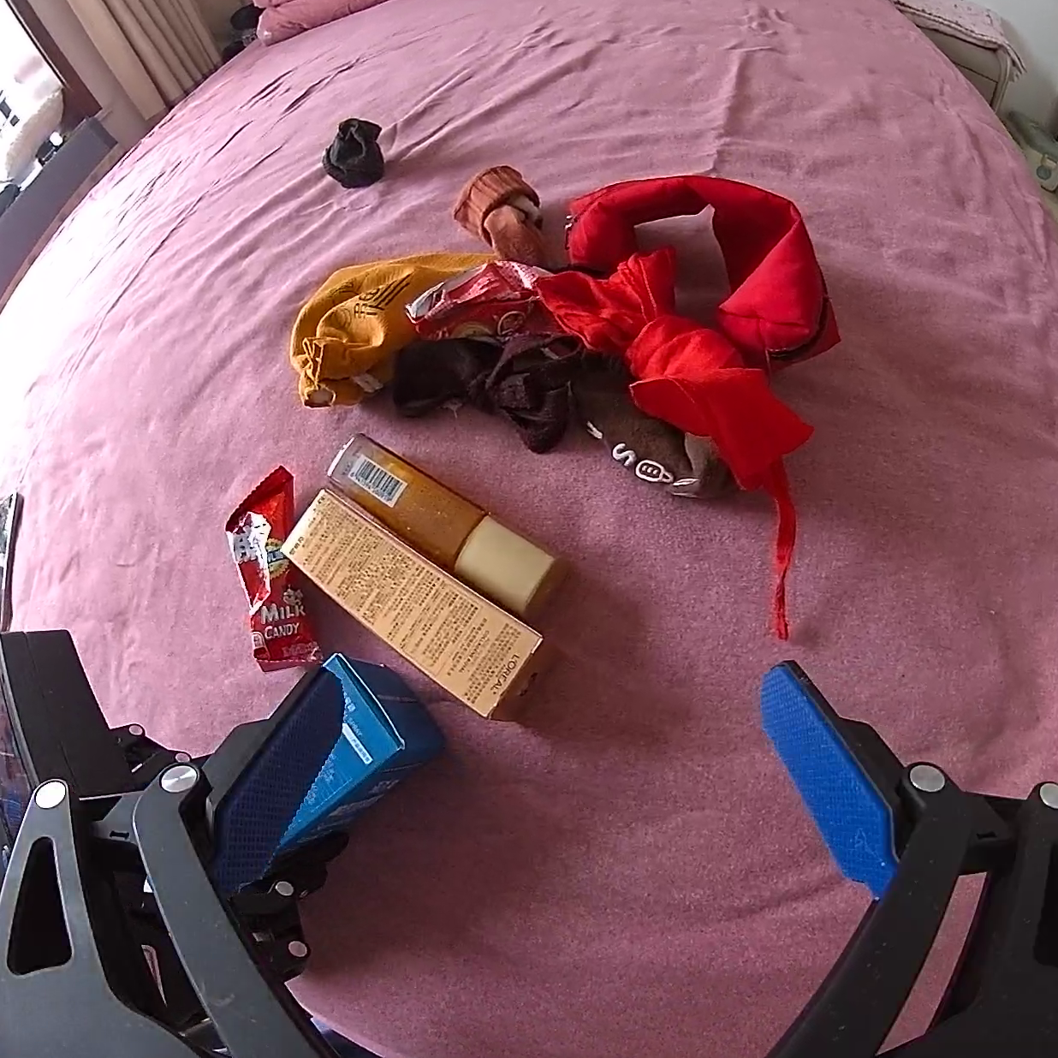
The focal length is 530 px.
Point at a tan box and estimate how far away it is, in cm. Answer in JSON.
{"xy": [461, 639], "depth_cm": 18.5}
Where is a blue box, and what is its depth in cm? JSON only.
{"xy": [390, 732], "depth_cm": 16.6}
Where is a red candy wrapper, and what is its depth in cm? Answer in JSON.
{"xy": [281, 635], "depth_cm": 21.3}
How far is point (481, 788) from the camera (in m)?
0.194
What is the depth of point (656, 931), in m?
0.159
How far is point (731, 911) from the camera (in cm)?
15.6
